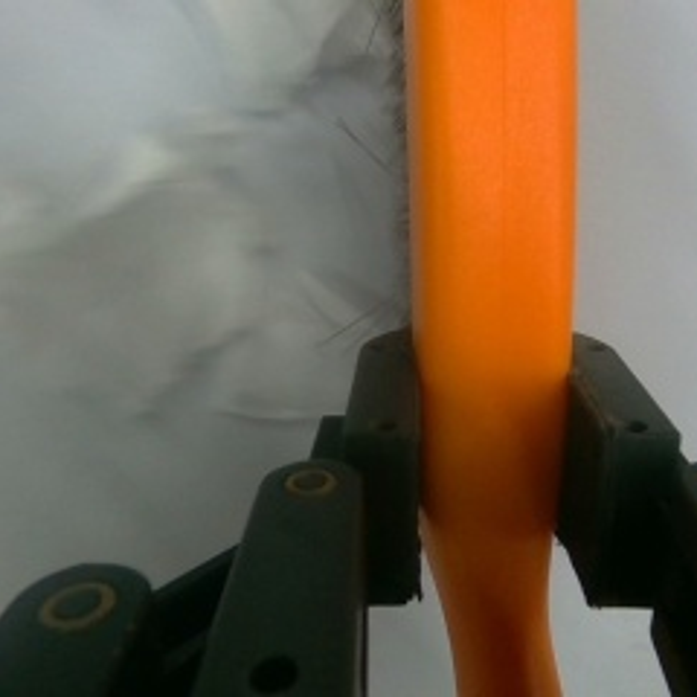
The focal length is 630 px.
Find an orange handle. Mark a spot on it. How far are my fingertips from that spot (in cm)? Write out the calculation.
Where the fingertips would meet: at (475, 384), depth ≈ 11.2 cm
Orange handle: at (489, 47), depth ≈ 7.8 cm
Forward = object depth - fingertip depth = 7.8 - 11.2 = -3.4 cm
Right of the fingertips ≈ -0.1 cm
Down from the fingertips ≈ -4.4 cm
Distance = √(forward² + right² + down²) = √((-3.4)² + (-0.1)² + (-4.4)²) = 5.6 cm
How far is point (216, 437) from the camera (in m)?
0.149
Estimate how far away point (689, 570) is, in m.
0.069
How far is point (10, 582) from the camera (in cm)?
14.3
